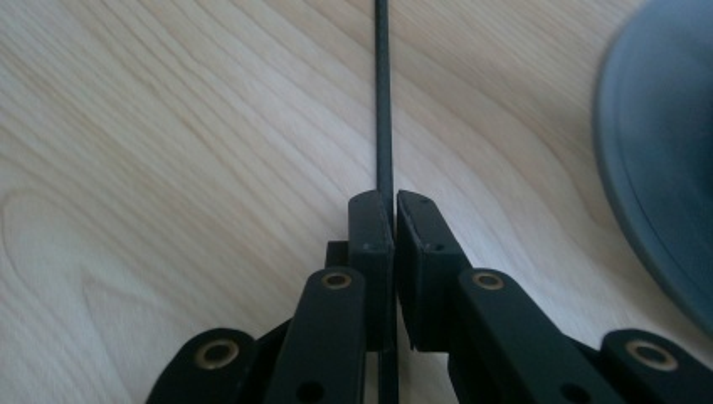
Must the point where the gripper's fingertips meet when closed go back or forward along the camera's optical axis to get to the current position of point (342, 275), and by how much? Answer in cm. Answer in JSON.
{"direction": "back", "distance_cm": 4.2}

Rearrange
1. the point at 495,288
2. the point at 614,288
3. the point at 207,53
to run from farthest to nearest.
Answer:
the point at 207,53
the point at 614,288
the point at 495,288

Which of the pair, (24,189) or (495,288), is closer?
(495,288)

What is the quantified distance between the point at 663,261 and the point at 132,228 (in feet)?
0.532

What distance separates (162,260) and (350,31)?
0.103 meters

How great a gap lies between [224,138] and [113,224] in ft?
0.145

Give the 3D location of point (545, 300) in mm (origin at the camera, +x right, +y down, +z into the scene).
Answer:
(56, 29, 108)

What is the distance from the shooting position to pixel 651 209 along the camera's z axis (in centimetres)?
11.2

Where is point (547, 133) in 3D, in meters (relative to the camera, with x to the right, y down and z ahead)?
(0.065, -0.023, 0.123)

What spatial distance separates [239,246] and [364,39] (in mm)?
86

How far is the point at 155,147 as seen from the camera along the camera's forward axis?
0.123 meters

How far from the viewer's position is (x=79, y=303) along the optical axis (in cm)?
10.9

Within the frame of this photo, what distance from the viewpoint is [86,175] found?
0.395ft

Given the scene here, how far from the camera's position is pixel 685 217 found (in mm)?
111

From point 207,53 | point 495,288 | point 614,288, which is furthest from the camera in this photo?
point 207,53

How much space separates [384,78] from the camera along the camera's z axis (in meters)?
0.129

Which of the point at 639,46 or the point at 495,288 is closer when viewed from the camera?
the point at 495,288

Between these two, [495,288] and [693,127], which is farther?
[693,127]

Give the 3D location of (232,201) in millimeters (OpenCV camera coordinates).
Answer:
(-39, 0, 117)

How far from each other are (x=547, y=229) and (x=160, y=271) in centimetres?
12.0

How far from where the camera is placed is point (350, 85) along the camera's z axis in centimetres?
12.9

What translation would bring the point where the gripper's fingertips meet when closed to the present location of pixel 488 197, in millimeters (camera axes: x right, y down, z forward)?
(34, -8, 4)

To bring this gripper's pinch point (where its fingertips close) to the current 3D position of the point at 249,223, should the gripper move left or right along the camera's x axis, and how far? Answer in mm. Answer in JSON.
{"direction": "left", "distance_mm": 42}

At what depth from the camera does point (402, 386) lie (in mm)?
88

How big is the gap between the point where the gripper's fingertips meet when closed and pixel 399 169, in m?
0.020

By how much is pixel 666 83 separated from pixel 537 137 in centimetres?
4.9

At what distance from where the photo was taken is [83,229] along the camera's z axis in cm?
11.5
